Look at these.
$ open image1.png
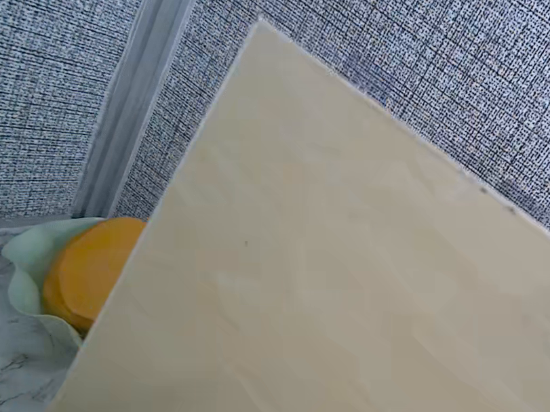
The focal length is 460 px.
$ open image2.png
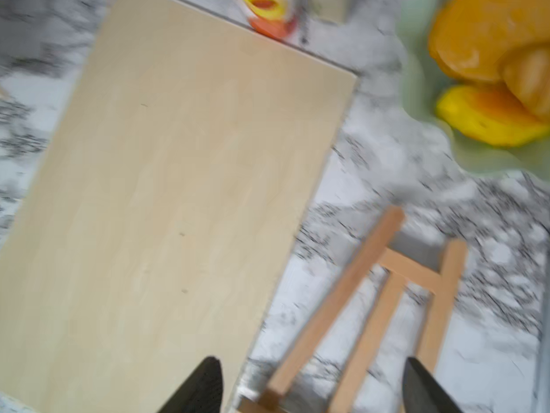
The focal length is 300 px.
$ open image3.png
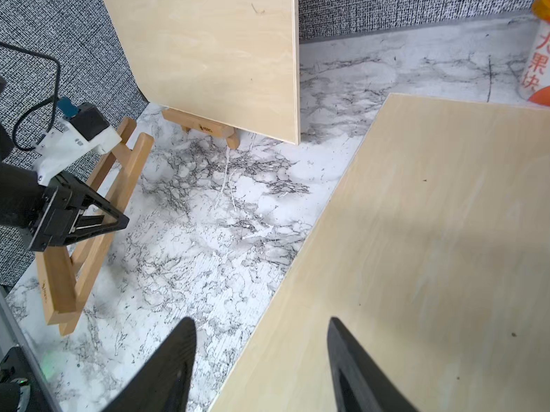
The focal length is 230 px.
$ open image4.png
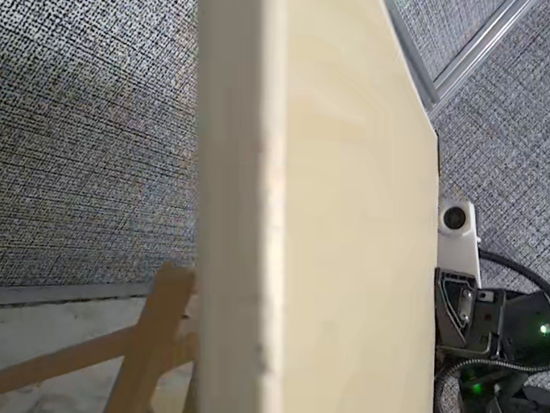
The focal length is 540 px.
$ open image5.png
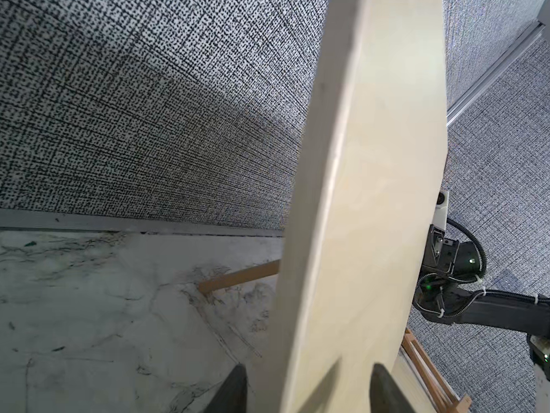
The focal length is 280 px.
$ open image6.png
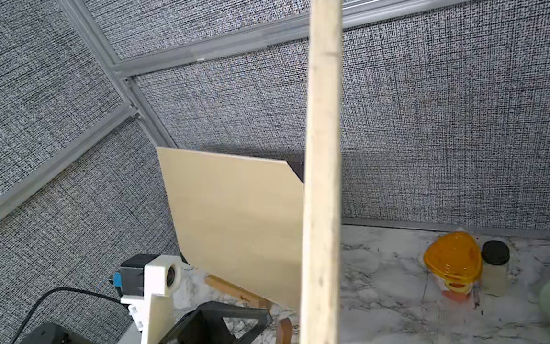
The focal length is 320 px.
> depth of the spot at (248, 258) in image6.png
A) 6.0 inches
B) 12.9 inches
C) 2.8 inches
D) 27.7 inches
D
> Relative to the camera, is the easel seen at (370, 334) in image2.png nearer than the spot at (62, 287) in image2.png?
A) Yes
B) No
A
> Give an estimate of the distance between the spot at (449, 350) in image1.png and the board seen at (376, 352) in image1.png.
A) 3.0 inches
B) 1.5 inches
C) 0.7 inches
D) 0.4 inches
B
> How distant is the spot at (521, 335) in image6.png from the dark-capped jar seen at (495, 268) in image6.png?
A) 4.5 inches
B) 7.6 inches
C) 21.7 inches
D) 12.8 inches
A
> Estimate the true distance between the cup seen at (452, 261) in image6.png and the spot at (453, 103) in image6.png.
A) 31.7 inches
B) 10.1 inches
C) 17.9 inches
B
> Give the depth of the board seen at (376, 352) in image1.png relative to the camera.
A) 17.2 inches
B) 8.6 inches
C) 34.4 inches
B
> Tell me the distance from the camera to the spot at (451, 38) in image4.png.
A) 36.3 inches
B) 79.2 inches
A
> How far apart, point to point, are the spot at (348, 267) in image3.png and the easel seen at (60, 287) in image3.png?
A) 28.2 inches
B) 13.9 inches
B
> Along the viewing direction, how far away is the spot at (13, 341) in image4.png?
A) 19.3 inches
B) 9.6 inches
A
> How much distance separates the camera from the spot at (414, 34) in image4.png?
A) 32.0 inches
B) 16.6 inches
A
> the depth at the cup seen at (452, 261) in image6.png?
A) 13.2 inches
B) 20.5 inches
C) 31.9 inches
B
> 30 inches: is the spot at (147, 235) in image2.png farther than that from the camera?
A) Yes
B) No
B
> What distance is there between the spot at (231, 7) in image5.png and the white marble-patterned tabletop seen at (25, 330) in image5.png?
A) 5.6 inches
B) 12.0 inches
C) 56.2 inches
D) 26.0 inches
B
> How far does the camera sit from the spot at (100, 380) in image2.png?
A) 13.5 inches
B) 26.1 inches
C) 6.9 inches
A
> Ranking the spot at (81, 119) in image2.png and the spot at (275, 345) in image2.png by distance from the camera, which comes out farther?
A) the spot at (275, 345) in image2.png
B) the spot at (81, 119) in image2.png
B
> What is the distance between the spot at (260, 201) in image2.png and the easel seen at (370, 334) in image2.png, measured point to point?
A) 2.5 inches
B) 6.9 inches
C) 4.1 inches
B
